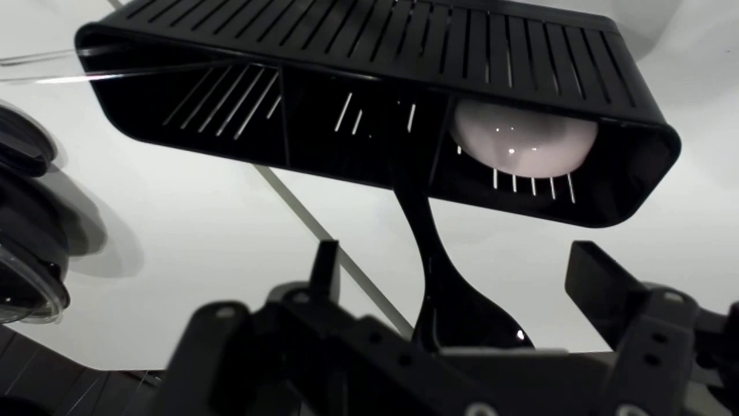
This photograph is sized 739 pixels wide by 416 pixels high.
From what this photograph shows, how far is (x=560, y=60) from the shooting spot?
0.195 metres

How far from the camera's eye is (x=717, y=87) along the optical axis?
25.2 cm

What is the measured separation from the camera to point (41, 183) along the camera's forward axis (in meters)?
0.458

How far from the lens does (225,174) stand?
1.273 ft

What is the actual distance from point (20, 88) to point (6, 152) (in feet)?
0.305

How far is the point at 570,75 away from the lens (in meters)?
0.186

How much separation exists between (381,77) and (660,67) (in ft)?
0.614

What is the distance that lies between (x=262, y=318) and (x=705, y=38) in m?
0.274

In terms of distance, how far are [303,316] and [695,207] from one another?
0.339 m

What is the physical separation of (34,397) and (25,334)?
1904mm

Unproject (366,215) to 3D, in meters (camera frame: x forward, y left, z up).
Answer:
(0.397, 0.005, -0.005)

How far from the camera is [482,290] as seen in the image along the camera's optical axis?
459 millimetres

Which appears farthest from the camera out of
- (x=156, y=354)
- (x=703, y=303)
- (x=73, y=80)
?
(x=156, y=354)

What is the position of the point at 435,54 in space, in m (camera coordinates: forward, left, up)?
(0.188, -0.028, 0.069)

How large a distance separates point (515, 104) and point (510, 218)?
216 millimetres

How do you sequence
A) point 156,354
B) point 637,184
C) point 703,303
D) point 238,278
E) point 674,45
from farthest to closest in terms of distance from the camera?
point 156,354 > point 238,278 > point 703,303 > point 674,45 > point 637,184

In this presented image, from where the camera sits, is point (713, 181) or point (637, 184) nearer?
point (637, 184)

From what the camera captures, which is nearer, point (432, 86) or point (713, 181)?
point (432, 86)

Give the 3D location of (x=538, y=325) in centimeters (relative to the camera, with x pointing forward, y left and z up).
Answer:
(49.0, -19.1, -13.3)

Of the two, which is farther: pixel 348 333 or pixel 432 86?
pixel 432 86

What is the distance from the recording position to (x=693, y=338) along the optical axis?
92 mm

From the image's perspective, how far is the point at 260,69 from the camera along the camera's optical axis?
10.06 inches

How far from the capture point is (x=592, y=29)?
0.222 metres
